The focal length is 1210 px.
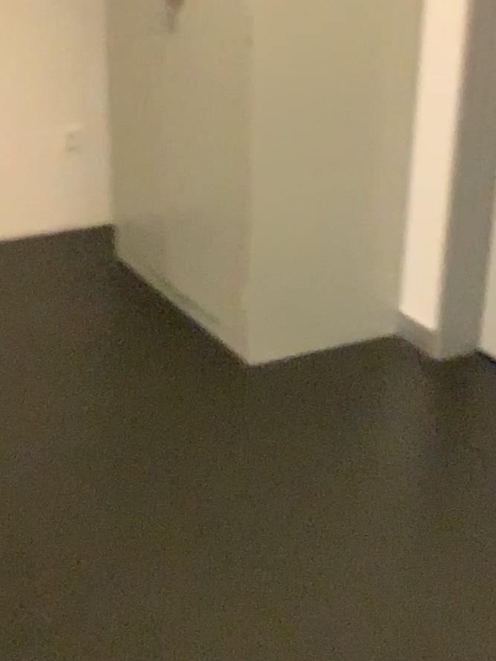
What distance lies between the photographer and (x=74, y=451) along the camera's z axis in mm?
2916

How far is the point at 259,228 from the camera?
10.7 feet

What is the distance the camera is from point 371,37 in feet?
10.4

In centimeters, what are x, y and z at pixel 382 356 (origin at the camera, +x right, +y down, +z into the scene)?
(39, 8, 348)

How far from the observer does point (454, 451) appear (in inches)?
117

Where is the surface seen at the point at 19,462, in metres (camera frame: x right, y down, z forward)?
(-0.55, 0.32, 2.86)

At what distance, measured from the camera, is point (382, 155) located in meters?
3.33

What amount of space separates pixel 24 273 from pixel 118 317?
51 cm

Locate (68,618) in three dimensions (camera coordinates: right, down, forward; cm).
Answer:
(-35, 56, 232)

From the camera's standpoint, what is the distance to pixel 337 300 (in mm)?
3457

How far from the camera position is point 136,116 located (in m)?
3.99

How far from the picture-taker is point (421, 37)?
3.26m

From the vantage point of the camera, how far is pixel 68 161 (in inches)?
171
